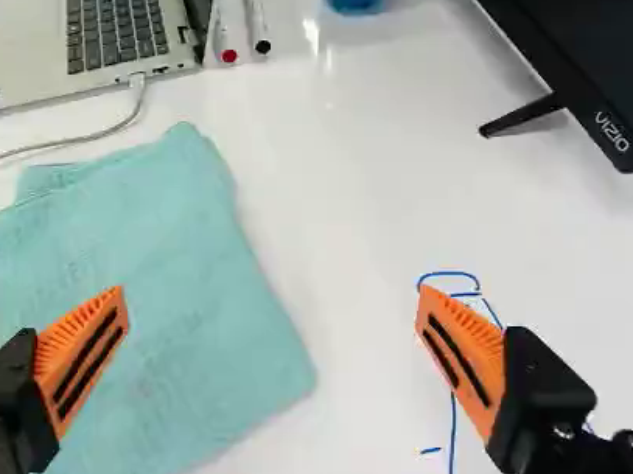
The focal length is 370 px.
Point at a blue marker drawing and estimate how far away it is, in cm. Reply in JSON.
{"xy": [454, 275], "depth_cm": 26.7}
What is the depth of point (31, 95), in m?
0.359
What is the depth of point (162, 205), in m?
0.280
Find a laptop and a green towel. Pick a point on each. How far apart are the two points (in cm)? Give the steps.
Laptop: at (101, 5), depth ~ 41.9 cm
Green towel: at (212, 361), depth ~ 23.0 cm
Offset in the image plane ~ 36.1 cm
Depth offset = 41.9 - 23.0 = 18.9 cm
Straight-line distance = sqrt(offset in the image plane**2 + depth offset**2) = sqrt(36.1**2 + 18.9**2) = 40.7 cm
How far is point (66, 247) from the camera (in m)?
0.265
